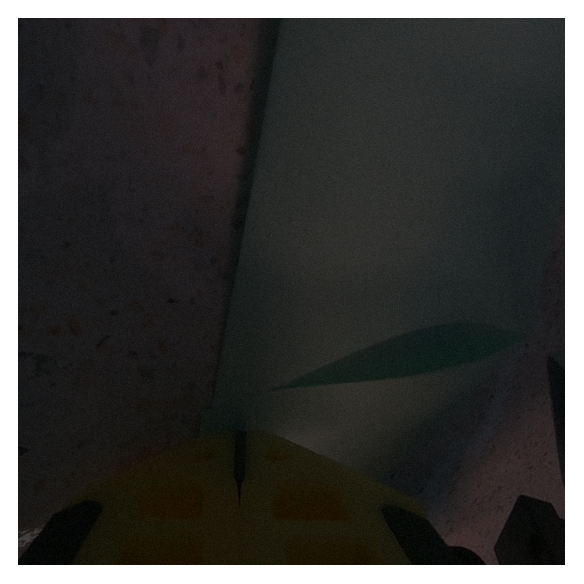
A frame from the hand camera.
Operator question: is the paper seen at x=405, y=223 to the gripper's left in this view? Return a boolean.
False
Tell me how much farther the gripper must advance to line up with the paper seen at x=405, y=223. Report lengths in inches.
1 inch.
